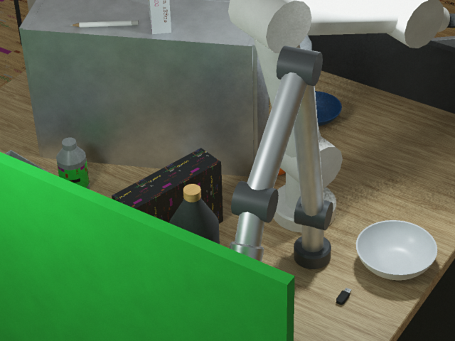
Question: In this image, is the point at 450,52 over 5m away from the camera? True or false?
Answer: false

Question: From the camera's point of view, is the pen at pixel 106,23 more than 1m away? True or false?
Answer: true

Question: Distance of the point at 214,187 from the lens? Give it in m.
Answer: 2.26m

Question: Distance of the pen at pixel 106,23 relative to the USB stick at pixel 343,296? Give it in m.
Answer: 0.74m

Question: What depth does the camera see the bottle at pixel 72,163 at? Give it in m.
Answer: 2.35m

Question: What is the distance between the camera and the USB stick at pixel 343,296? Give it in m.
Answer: 2.14m

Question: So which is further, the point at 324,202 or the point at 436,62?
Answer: the point at 436,62

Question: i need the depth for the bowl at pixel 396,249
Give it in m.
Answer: 2.25m

